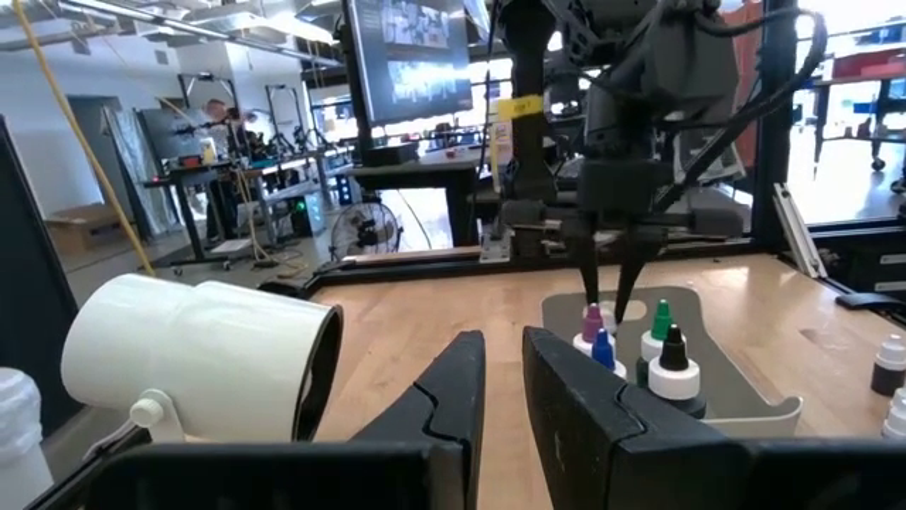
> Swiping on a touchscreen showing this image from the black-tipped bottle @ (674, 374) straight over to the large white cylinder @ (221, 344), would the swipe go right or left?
Left.
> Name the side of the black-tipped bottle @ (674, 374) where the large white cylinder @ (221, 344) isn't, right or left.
Right.
